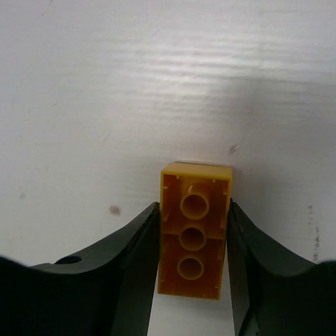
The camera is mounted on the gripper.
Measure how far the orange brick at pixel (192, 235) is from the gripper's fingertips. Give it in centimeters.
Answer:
1.9 cm.
